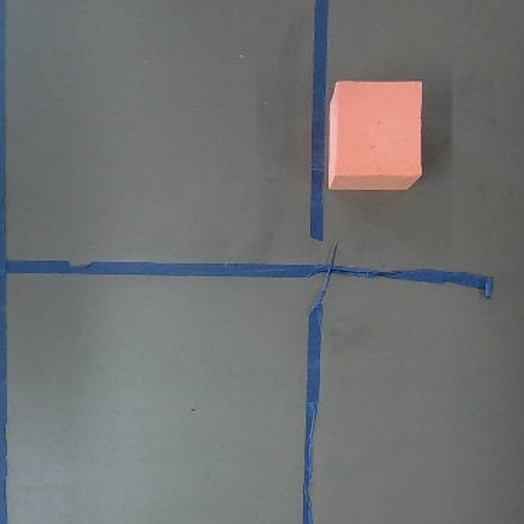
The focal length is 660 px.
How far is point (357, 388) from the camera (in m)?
0.502
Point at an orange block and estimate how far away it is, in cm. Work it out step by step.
Pixel: (376, 116)
Opposite edges: (330, 135), (419, 135)
Apparent size = 419 - 330 = 89 px
Physical size ≈ 5.8 cm
Depth = focal length · physical size / apparent size = 660 · 5.8 / 89 = 43.0 cm
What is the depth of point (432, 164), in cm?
48.9
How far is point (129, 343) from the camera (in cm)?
50.2
